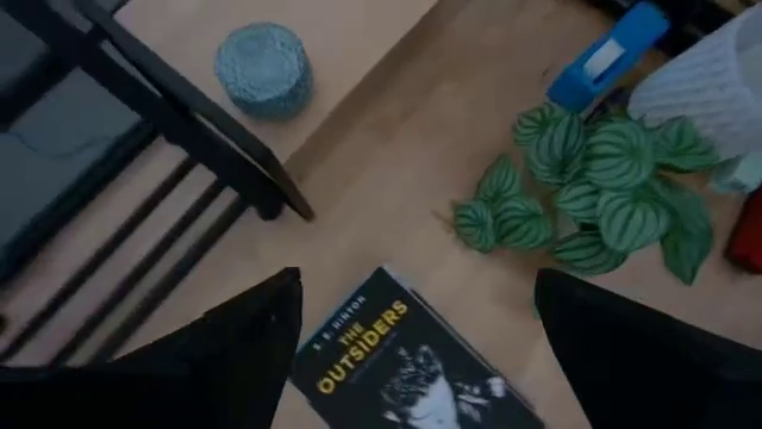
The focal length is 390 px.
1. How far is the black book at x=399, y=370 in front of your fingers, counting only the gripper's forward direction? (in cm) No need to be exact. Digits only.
20
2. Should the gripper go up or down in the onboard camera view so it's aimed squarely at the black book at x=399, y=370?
down
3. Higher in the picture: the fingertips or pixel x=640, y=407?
the fingertips
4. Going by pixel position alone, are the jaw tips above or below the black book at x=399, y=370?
above
